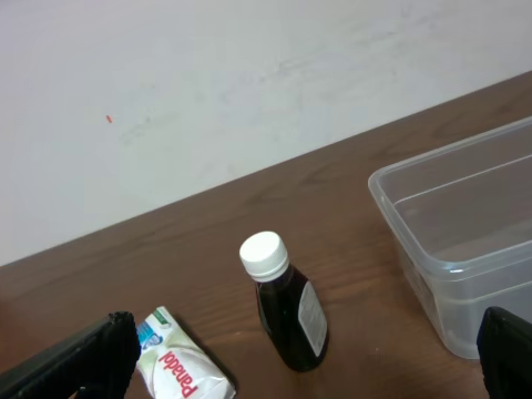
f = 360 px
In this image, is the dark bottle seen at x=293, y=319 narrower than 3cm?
no

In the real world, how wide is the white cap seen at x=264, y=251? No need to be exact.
3cm

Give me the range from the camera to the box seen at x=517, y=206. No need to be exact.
34cm

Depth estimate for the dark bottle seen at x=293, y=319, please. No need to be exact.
25cm

